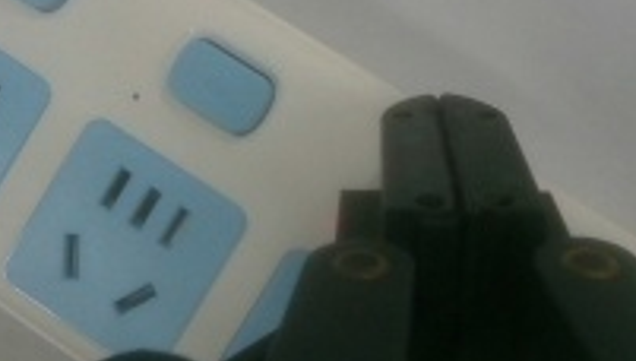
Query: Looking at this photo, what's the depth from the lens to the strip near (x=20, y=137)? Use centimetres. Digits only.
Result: 12.7
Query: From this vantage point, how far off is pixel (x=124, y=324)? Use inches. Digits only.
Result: 5.0
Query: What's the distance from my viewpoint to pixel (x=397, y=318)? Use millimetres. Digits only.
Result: 64
